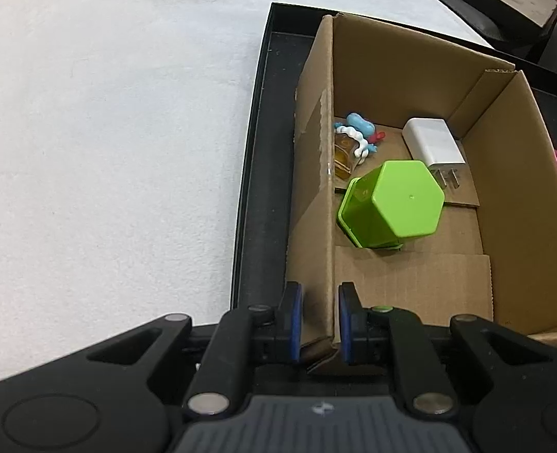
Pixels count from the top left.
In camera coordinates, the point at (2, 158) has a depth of 10.3 in.
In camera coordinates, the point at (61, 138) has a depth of 10.9 in.
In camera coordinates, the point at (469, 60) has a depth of 9.2 in.
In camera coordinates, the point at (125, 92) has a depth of 12.0 in.
